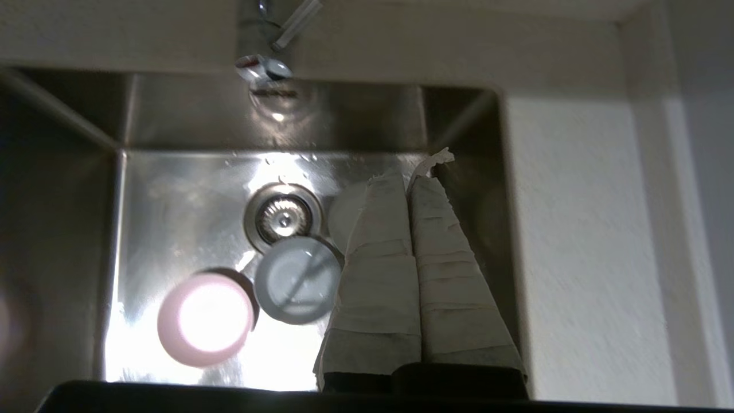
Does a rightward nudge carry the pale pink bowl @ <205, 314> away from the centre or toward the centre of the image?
Toward the centre.

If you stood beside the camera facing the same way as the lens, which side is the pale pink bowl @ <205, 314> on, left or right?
Left.

